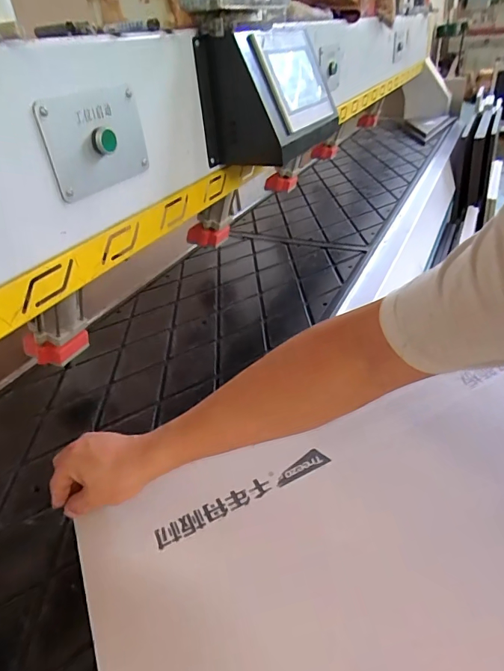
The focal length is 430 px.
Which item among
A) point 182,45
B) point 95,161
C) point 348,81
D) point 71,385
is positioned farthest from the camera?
point 348,81

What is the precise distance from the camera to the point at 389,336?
0.352 metres

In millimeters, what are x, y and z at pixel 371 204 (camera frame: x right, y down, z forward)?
(374, -412, 1338)

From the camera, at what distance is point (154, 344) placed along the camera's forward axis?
2.585ft

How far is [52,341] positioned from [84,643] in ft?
1.269

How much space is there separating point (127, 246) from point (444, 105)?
2.418m

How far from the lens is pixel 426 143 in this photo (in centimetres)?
190.3

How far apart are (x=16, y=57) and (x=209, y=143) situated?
12.65 inches

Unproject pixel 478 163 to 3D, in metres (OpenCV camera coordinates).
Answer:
(0.948, -0.720, 1.781)

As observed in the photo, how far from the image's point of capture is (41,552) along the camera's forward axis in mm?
479

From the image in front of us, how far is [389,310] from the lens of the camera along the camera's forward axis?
0.352 meters

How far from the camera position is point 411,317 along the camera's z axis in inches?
12.97

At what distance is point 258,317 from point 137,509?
17.88 inches

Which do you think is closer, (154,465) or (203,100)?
(154,465)

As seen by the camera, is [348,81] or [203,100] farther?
[348,81]

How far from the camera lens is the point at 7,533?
19.83 inches

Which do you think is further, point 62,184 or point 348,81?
point 348,81

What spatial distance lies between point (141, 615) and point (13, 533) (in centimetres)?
20.0

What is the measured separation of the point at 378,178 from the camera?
1542mm

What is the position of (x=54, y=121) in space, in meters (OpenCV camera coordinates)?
(-0.197, -0.215, 0.427)

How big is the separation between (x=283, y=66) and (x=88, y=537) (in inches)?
28.41

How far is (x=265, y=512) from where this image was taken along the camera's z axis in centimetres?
48.0

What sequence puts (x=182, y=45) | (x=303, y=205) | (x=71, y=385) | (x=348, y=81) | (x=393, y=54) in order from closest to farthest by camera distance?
(x=182, y=45), (x=71, y=385), (x=348, y=81), (x=303, y=205), (x=393, y=54)
